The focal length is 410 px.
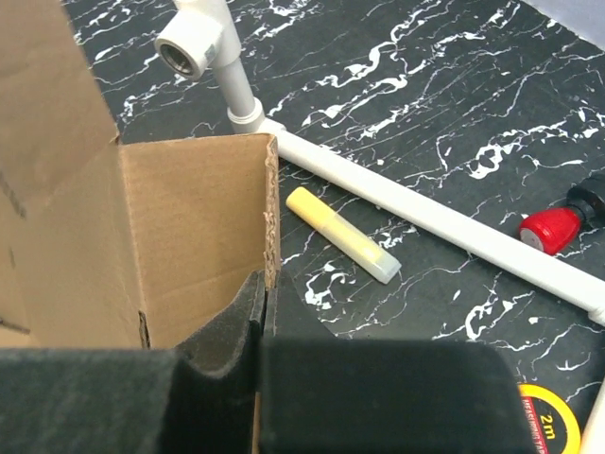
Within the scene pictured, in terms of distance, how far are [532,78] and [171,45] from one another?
353 mm

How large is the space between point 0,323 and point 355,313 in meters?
0.262

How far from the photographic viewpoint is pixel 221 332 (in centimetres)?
8.7

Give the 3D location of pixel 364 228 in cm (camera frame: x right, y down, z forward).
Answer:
(5.6, 0.1, 37.6)

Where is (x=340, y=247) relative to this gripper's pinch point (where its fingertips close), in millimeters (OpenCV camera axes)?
(46, -1, 214)

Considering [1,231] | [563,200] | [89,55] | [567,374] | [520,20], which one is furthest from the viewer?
[89,55]

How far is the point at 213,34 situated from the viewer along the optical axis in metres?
0.288

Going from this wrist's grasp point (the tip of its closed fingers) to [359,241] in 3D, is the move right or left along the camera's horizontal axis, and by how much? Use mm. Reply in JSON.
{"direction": "right", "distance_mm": 61}

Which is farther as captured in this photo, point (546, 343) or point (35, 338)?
point (546, 343)

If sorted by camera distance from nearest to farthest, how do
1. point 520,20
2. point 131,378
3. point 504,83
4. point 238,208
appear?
point 131,378 → point 238,208 → point 504,83 → point 520,20

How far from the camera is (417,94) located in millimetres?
431

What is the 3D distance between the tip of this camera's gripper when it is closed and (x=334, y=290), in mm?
213

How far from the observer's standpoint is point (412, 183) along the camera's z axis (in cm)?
38.9

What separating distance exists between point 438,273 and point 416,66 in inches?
9.19

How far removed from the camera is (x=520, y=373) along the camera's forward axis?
1.023 ft

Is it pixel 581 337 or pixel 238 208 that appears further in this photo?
pixel 581 337

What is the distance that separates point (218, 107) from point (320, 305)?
252mm

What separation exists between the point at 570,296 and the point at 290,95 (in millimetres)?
324

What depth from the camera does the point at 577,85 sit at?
0.410 m

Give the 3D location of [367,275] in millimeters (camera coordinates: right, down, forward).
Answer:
(56, 42, 358)

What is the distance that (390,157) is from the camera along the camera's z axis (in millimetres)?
403

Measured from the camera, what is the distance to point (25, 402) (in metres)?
0.030

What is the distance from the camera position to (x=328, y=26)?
0.487 metres

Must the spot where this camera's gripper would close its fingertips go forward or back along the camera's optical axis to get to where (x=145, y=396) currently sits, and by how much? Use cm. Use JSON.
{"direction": "back", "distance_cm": 11.8}

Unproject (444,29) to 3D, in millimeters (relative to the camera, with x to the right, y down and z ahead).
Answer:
(159, -221, 463)

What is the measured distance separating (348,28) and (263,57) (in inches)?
4.14

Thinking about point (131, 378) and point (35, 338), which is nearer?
point (131, 378)
